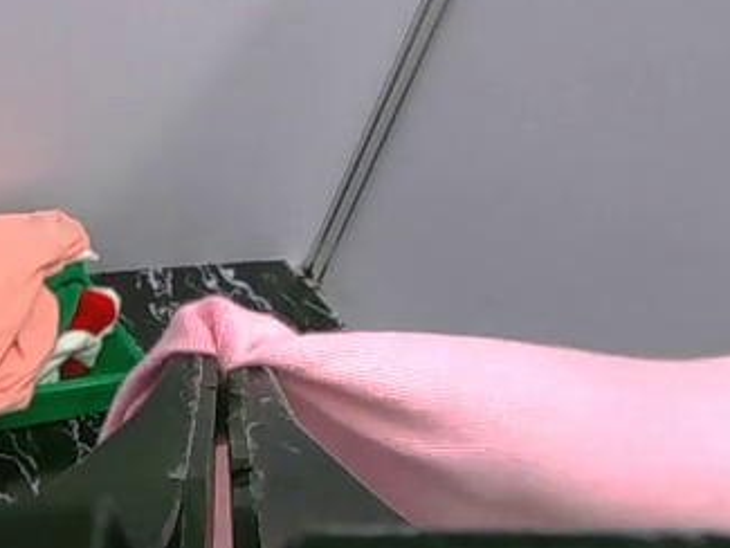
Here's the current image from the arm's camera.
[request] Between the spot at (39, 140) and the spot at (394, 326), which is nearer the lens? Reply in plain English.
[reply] Looking at the spot at (394, 326) and the spot at (39, 140), what sits nearer the lens is the spot at (39, 140).
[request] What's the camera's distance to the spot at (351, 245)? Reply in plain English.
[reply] The range from the camera to the spot at (351, 245) is 4.4 ft.
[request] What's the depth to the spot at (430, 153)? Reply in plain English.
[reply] The distance from the camera to the spot at (430, 153) is 4.0 ft.
